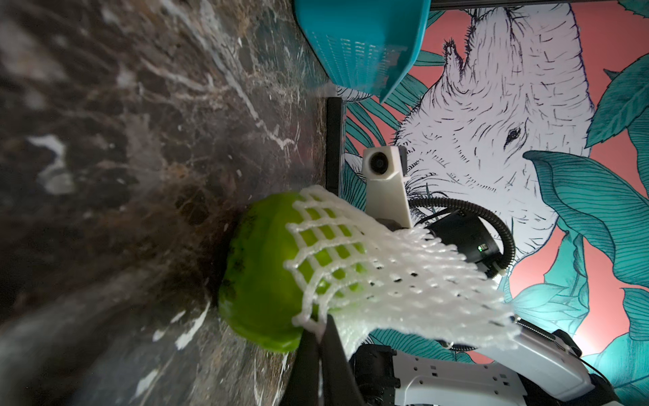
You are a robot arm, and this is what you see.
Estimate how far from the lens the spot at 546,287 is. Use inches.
24.6 inches
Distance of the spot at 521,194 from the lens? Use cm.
61.2 centimetres
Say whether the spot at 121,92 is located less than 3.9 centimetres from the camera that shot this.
No
